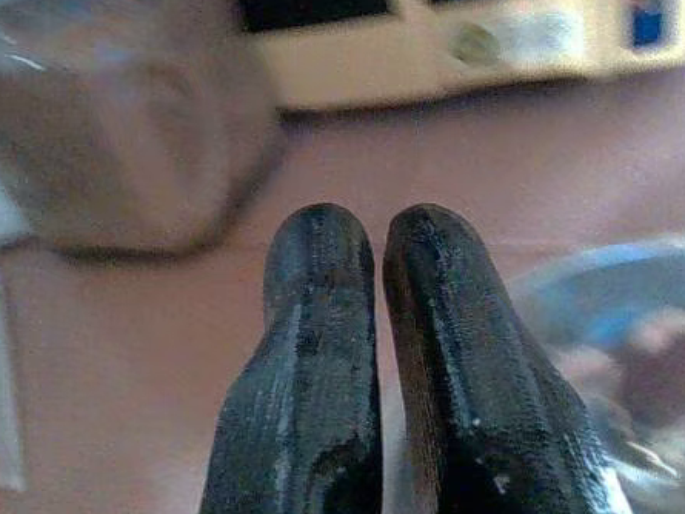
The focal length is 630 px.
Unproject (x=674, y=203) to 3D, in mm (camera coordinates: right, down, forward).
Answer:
(129, -21, 240)

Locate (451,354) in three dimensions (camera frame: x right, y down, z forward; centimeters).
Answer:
(1.1, 1.0, 6.6)

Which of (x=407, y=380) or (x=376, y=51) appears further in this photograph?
(x=376, y=51)

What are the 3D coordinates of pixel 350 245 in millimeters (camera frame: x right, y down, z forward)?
(1, -2, 86)

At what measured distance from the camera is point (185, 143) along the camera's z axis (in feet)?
0.856

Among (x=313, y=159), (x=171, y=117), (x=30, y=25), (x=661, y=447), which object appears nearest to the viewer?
(x=661, y=447)

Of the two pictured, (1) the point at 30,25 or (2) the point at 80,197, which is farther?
(2) the point at 80,197

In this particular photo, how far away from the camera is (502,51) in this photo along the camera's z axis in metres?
0.285

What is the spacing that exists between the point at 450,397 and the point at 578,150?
0.244 meters

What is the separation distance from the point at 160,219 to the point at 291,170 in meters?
0.084

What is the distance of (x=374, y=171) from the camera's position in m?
0.308

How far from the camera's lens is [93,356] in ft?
0.869

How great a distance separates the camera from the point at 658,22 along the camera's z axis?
0.864 feet

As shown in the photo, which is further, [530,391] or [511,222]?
[511,222]

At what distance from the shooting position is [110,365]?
258mm

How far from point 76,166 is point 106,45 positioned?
0.180 feet

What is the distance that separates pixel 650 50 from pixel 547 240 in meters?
0.107

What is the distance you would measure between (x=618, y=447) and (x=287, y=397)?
0.140m

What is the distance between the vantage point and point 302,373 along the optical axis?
6.3cm

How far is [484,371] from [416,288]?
0.059 feet

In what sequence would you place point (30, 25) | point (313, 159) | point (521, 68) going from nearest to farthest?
1. point (30, 25)
2. point (521, 68)
3. point (313, 159)

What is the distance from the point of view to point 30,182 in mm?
272

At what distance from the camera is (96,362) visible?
0.859 feet
